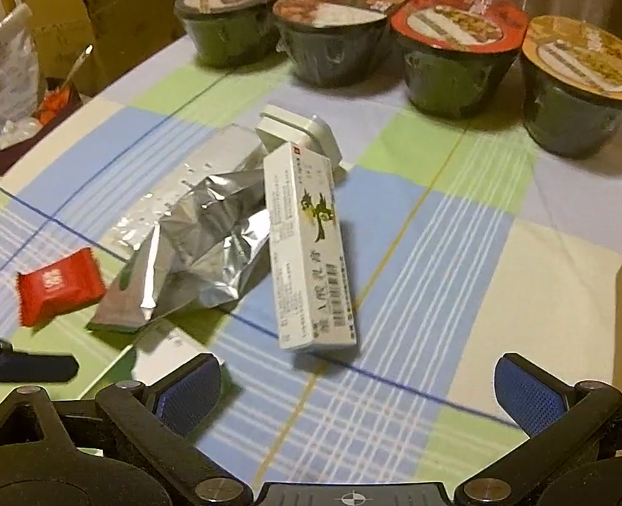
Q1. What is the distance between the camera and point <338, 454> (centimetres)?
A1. About 23.4 centimetres.

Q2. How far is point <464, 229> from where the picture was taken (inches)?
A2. About 13.2 inches.

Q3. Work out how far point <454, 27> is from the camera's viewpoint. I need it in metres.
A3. About 0.388 metres.

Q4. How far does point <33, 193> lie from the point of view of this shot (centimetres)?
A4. About 40.0 centimetres.

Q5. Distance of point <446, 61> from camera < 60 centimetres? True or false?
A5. True.

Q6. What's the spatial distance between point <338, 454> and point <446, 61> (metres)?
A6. About 0.328 metres.

